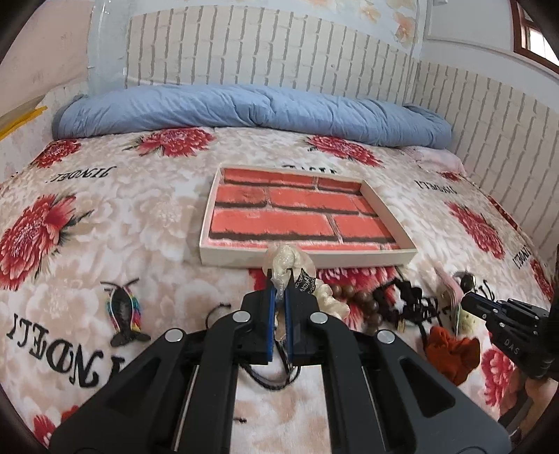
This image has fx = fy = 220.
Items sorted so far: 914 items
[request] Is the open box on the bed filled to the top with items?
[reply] No, the box is empty.
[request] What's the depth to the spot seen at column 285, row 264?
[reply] 13 centimetres.
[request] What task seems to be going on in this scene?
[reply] The gripper seems to be sorting hair accessories from the bed into the box.
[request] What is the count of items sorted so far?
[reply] The count sorted so far is 914 items.
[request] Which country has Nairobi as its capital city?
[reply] Nairobi is the capital city of Kenya.
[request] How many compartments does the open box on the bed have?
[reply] Three compartments.
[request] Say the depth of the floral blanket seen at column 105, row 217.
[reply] 29 centimetres.
